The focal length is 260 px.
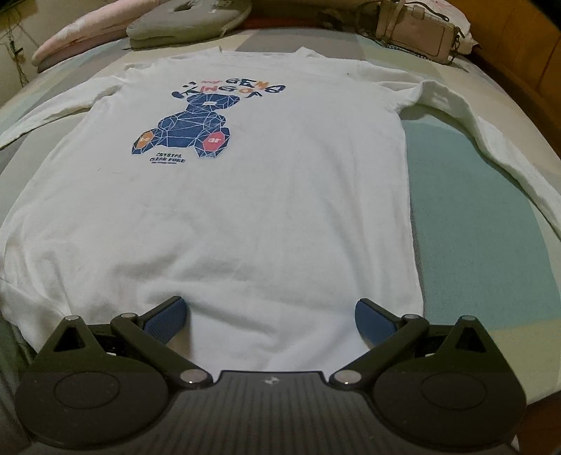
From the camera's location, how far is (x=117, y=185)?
198mm

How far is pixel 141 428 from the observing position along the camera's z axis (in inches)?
1.43

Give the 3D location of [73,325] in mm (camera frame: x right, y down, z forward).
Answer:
(-70, 30, 69)

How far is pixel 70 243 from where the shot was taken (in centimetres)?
16.8

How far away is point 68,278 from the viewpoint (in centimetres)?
14.9

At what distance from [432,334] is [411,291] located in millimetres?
74

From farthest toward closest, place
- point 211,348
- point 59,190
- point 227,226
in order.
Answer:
point 59,190 > point 227,226 > point 211,348

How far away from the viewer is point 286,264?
0.16 m

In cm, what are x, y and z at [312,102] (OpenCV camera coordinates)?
(4.5, -15.1, 25.6)

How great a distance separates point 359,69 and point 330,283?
0.30m

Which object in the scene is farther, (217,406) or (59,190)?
(59,190)

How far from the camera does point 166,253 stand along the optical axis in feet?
0.53

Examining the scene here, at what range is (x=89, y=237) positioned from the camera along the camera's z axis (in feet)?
0.56

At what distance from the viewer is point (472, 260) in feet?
0.51

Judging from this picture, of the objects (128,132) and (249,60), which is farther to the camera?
(249,60)

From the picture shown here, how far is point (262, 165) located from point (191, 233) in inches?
3.09

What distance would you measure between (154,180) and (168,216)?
0.04 metres

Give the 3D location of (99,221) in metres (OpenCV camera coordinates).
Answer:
(-0.139, -0.016, 0.178)

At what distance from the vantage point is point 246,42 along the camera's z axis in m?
0.42

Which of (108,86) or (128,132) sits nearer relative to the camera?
(128,132)

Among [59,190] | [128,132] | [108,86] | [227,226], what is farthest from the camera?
[108,86]

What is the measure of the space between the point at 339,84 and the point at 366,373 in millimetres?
324

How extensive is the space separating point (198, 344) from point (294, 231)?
3.63 inches
